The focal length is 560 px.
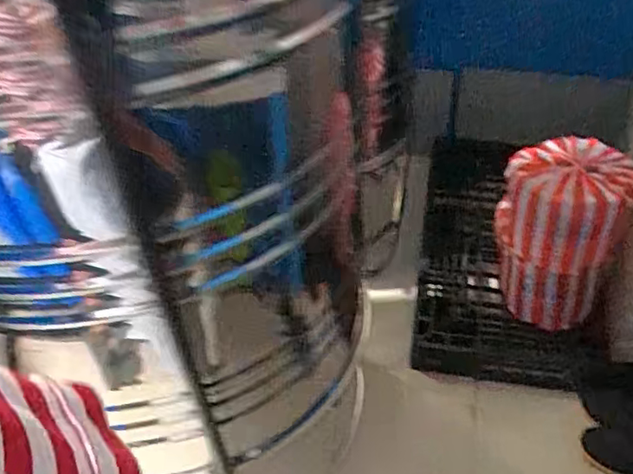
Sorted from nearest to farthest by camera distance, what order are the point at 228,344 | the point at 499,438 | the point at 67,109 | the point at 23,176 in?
the point at 67,109, the point at 23,176, the point at 228,344, the point at 499,438

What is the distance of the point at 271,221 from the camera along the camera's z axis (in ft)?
2.340

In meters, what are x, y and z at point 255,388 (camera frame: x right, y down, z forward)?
(-0.093, 0.234, 0.880)

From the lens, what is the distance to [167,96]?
0.682 m

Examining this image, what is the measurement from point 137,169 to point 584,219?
1.116m

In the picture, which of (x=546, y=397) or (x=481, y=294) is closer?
(x=546, y=397)

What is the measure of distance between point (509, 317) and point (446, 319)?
190 millimetres

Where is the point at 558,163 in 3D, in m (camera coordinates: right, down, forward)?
(0.649, -0.199, 1.477)

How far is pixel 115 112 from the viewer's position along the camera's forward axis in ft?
2.389

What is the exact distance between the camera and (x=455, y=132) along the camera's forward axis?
6.282 ft

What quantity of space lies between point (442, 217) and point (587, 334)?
2.657ft

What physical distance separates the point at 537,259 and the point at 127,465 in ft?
4.870

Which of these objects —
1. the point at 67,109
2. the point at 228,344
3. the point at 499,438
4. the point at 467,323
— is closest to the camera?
the point at 67,109

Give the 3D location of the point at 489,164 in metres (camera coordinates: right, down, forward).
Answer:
(0.629, -0.263, 2.013)

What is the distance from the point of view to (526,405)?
1.536 m

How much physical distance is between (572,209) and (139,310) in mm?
1138

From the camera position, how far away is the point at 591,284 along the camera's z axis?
1488mm

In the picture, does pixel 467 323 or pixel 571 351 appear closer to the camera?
pixel 571 351

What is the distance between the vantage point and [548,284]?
1.579 meters

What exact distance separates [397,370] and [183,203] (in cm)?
100.4

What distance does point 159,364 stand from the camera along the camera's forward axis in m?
0.780

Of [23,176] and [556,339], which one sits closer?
[23,176]

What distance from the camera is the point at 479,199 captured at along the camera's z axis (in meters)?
2.114
